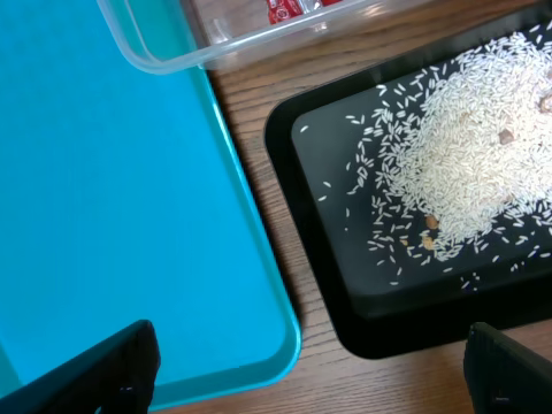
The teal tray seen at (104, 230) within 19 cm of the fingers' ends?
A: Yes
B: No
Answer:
B
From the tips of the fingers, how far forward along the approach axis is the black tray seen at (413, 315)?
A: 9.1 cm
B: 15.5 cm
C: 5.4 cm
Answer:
B
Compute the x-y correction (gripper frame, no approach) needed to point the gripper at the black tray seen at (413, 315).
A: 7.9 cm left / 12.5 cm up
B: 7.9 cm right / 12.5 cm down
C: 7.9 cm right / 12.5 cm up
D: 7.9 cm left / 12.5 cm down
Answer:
B
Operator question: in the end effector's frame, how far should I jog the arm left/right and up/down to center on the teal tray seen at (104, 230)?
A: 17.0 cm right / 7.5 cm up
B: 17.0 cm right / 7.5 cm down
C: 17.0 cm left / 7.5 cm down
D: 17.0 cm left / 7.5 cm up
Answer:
C
